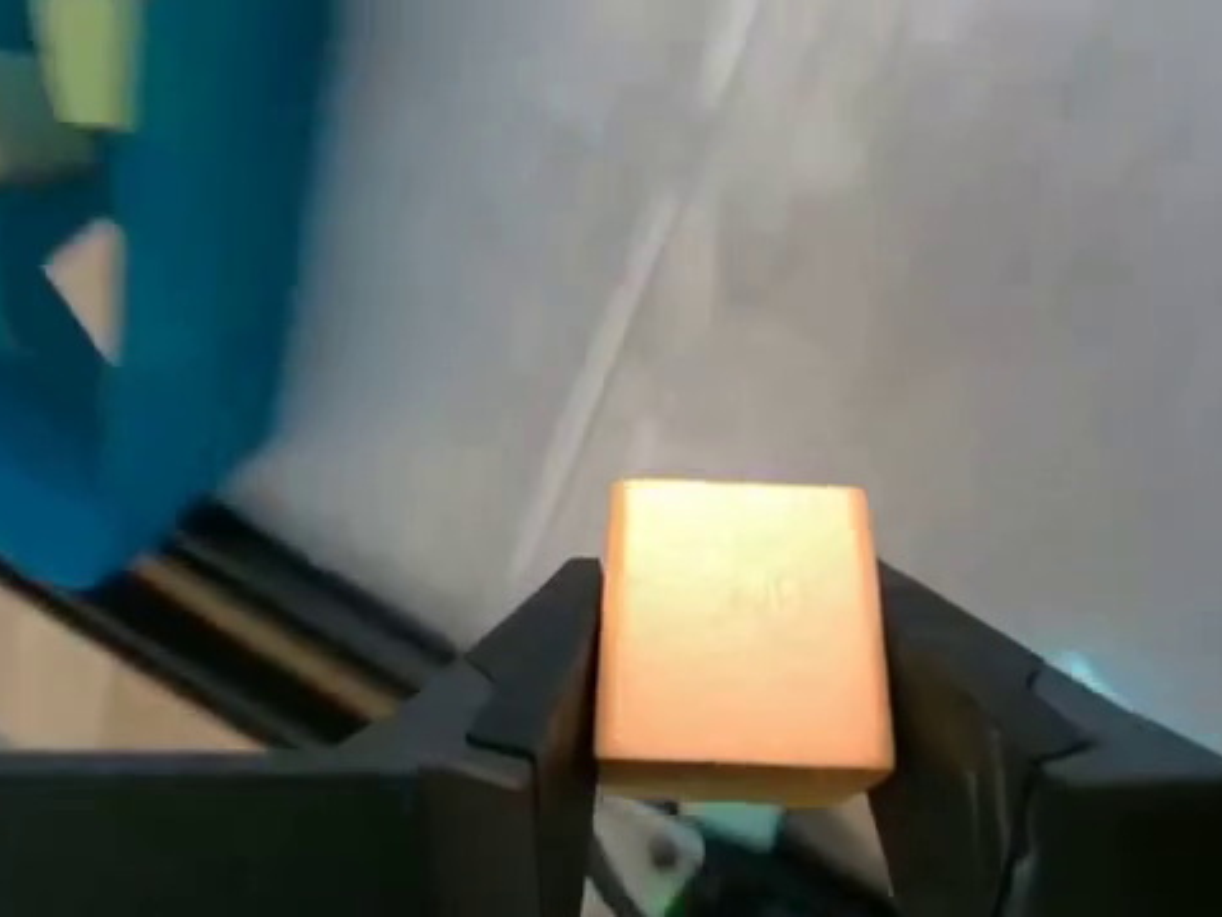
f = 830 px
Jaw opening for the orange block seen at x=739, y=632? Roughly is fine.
I'd put it at 0.03 metres.
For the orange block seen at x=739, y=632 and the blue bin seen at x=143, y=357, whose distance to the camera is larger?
It's the blue bin.
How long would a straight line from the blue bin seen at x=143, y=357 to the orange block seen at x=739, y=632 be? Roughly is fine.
It comes to 0.16 metres.
